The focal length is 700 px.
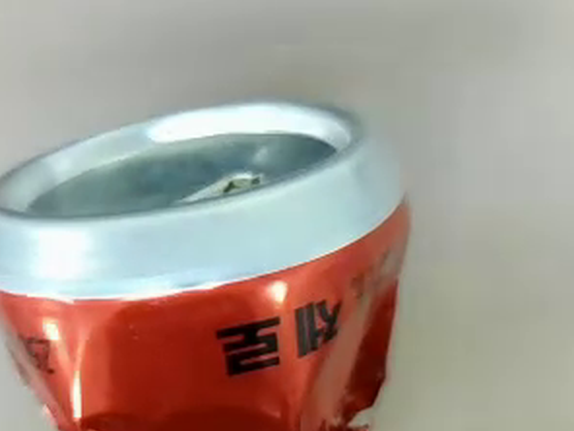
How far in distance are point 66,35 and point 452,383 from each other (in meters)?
0.150

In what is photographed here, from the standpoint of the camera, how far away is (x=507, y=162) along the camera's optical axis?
194mm

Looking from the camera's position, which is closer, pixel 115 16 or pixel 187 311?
pixel 187 311

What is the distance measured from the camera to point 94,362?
0.280 feet

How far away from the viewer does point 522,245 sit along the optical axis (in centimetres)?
19.6

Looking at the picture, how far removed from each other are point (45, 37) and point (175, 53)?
3.9cm

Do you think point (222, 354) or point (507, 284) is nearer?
point (222, 354)

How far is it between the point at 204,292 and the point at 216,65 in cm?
12.2

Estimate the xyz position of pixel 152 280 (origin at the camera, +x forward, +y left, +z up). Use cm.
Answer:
(8.2, 1.6, -0.8)

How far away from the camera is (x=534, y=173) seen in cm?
19.5

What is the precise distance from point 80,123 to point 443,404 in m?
0.133

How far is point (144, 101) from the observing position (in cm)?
19.4

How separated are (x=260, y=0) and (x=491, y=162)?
0.255 feet

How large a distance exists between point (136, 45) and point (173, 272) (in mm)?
126

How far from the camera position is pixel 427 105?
0.193 m

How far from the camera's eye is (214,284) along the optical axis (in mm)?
82

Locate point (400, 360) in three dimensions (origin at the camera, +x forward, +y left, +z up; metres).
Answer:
(0.200, -0.033, -0.041)

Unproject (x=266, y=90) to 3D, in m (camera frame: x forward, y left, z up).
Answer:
(0.193, 0.005, 0.034)

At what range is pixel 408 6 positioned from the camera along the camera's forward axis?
0.191 metres

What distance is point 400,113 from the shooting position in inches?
7.62
